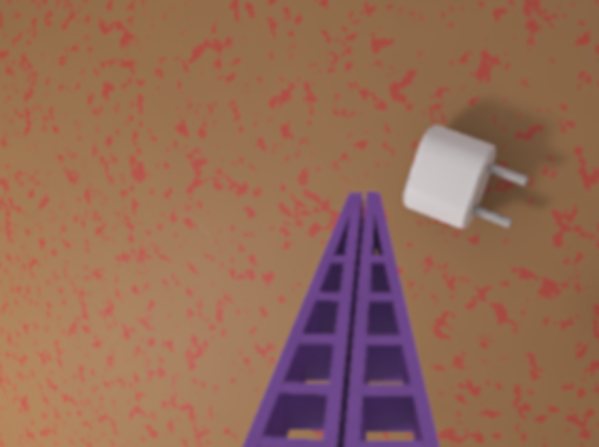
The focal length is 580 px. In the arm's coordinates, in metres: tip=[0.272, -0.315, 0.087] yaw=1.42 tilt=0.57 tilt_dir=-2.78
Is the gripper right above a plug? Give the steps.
Plug: pixel (455, 177)
Where the gripper would land: (450, 176)
Error right in the picture ≈ 0.002 m
Error up in the picture ≈ 0.000 m
Picture right, in the arm's axes = (cos(yaw), sin(yaw)) = (cos(1.42), sin(1.42)) = (0.150, 0.989)
Picture up, in the arm's axes = (-sin(yaw), cos(yaw)) = (-0.989, 0.150)
Move = error right * picture right + error up * picture up = 0.002 * (0.150, 0.989) + 0.000 * (-0.989, 0.150) = (0.000, 0.002) m
Target = tip + move = (0.272, -0.315) + (0.000, 0.002) = (0.272, -0.313) m
Distance to move = sqrt(0.000^2 + 0.002^2) = 0.002 m
Lined up (within 0.02 m)? 0.002 < 0.02, so yes
